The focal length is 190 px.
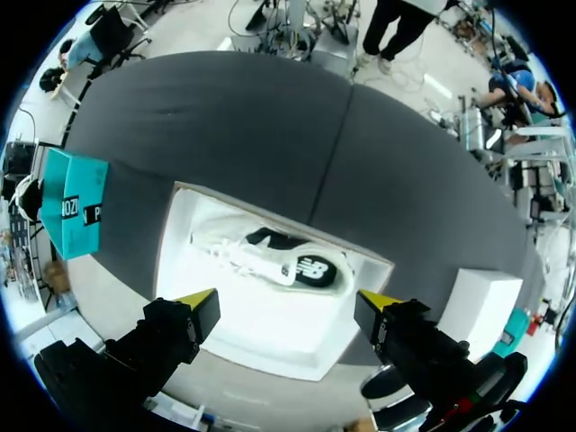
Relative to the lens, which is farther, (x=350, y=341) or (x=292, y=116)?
(x=292, y=116)

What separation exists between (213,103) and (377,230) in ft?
1.497

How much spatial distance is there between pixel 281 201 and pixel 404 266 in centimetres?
31.5

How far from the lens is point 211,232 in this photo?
306mm

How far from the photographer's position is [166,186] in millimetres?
359

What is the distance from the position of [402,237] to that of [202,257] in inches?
17.18

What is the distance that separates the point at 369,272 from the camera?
32.8cm

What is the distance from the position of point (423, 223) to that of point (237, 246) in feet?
1.318

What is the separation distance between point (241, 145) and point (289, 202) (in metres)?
0.152

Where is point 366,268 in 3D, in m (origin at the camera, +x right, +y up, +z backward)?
(0.151, -0.093, -0.342)

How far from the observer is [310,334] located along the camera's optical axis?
0.381 meters

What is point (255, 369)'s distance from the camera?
0.934 feet

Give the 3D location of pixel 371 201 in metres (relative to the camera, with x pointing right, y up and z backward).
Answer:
(0.166, 0.041, -0.361)

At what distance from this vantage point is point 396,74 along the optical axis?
102.1 cm

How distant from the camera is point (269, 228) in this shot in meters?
0.323

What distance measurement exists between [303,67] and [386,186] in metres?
0.333

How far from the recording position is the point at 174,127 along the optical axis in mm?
348

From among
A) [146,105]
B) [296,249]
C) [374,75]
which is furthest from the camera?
[374,75]

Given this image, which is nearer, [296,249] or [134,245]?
[296,249]

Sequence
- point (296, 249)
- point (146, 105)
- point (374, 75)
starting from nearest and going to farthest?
1. point (296, 249)
2. point (146, 105)
3. point (374, 75)

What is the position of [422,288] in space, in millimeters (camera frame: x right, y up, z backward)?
(339, -171, -376)

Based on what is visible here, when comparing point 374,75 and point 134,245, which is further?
point 374,75

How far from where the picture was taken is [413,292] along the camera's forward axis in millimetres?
377
